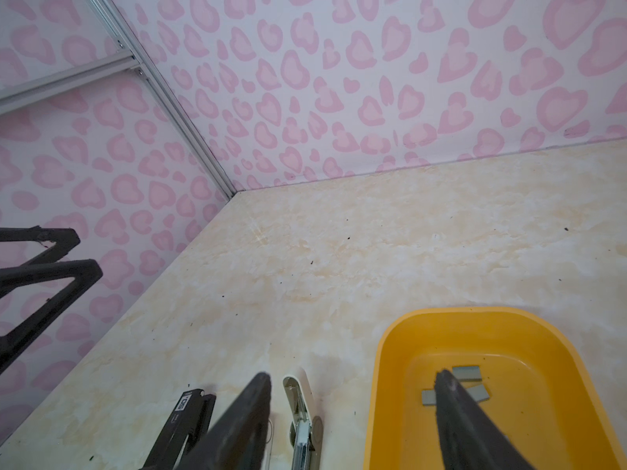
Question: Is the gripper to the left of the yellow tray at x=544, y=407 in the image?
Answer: Yes

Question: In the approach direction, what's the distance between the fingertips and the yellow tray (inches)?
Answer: 3.2

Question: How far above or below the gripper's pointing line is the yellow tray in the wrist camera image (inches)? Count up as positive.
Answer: -5.8

